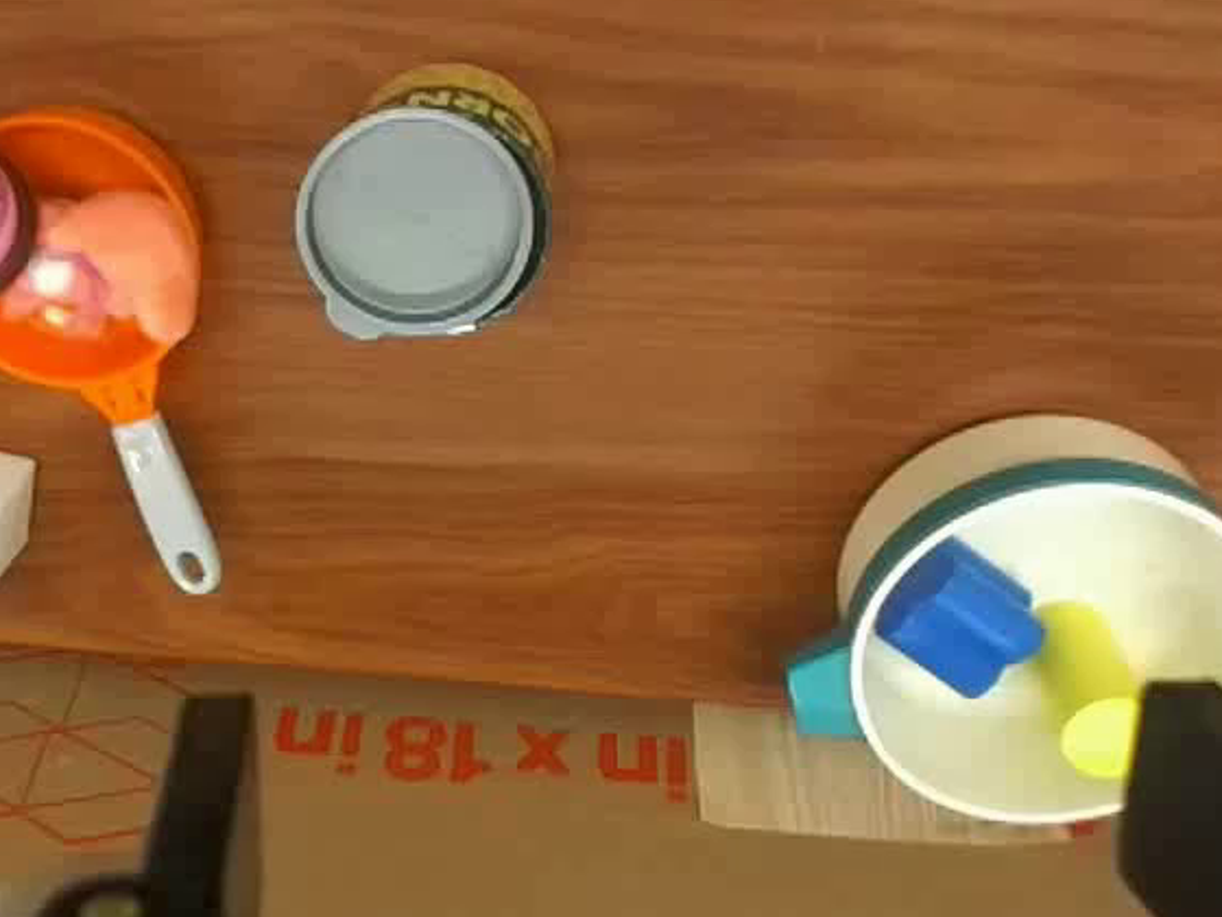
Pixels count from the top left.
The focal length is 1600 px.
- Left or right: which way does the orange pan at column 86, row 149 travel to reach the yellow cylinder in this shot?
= right
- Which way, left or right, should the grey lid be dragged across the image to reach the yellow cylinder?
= right
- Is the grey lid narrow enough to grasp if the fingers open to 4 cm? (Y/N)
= N
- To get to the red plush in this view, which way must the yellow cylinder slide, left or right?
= left
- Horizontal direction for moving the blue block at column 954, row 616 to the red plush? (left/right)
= left
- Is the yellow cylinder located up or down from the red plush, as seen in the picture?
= down
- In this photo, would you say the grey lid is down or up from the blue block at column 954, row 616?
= up
